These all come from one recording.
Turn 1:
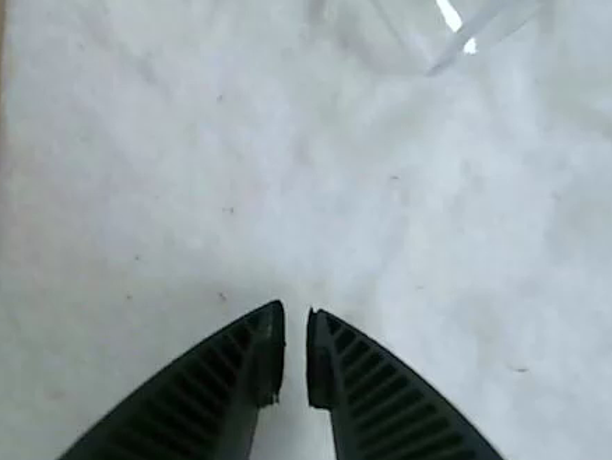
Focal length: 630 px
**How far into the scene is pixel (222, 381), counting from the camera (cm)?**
11.4 cm.

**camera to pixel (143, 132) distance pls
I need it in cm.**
17.8 cm.

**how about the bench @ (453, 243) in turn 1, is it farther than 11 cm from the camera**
Yes.

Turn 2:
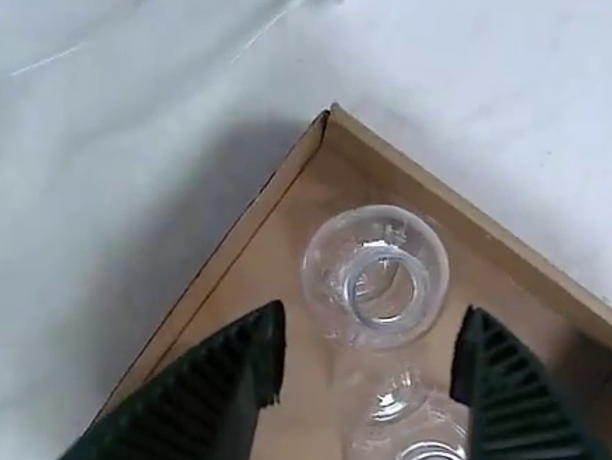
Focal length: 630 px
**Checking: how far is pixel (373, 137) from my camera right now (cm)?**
20.7 cm.

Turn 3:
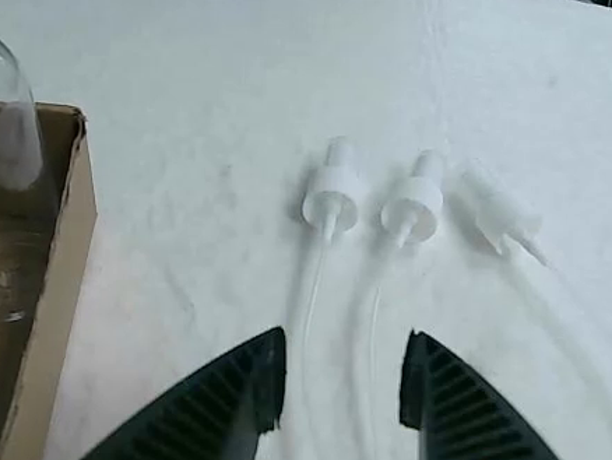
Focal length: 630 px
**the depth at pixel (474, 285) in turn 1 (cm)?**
18.1 cm.

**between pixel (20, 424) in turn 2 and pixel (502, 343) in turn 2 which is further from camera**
Pixel (20, 424) in turn 2.

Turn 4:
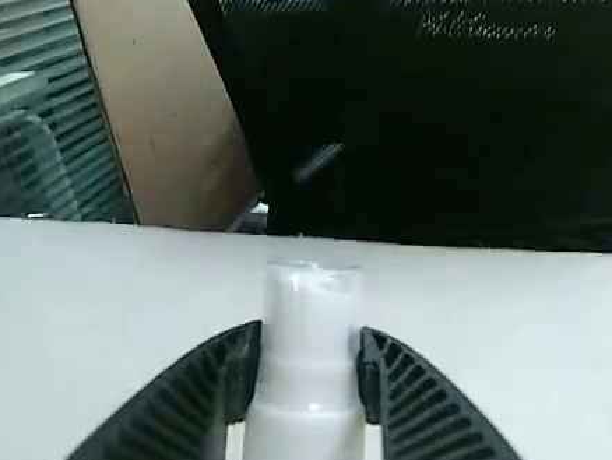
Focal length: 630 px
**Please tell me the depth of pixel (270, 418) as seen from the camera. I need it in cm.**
12.7 cm.

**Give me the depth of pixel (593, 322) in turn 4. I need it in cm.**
34.7 cm.

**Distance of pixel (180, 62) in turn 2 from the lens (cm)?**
26.2 cm.

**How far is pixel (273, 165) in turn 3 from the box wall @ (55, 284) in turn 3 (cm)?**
12.0 cm.

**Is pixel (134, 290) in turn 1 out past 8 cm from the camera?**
Yes.

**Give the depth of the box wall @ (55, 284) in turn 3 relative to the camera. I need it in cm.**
19.4 cm.

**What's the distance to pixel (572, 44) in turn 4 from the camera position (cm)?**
45.5 cm.

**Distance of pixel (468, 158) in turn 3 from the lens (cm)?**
31.2 cm.

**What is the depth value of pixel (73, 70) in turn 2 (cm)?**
26.2 cm.

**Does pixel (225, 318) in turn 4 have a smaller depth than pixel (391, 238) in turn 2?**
No.

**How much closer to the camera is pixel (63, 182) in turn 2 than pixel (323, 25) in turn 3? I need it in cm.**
10.3 cm.

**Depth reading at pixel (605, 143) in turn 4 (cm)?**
49.0 cm.

